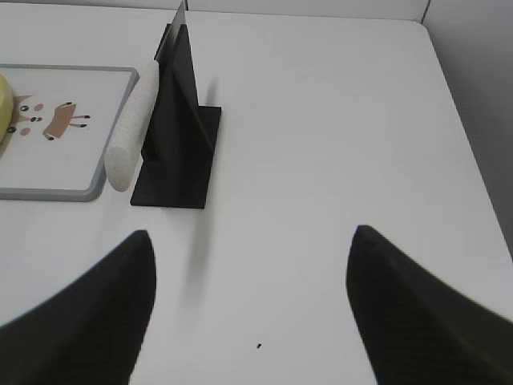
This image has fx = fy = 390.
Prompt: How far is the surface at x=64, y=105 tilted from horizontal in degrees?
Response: 0

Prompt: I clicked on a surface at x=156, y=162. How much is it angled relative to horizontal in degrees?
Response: 88

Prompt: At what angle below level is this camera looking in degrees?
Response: 54

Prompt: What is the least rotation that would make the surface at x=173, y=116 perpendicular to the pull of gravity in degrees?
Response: 89

